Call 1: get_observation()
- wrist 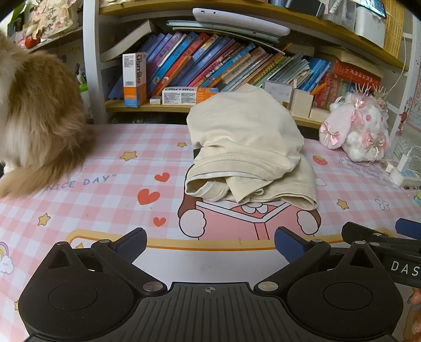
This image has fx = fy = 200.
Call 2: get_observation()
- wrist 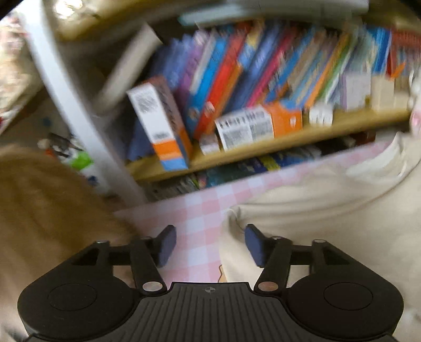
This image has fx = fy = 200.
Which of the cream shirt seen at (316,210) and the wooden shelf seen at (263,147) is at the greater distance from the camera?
The wooden shelf.
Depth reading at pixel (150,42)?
24.8cm.
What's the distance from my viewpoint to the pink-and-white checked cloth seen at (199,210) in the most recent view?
28.6cm.
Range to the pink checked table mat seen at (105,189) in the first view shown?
27.1cm.
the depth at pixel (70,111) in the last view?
22.9cm.
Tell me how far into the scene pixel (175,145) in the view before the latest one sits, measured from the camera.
38.2cm.
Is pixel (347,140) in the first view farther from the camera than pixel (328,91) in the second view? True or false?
True.
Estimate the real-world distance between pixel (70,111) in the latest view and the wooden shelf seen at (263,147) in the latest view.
30.9cm.
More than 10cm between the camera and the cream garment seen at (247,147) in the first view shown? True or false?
True.
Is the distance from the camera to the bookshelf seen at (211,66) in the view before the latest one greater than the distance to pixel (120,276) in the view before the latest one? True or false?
True.
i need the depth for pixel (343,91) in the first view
44.5cm.
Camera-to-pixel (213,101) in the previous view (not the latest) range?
36.6cm.
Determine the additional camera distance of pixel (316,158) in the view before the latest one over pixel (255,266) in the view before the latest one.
19.1cm.
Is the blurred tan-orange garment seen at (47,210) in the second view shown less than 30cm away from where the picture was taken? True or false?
True.
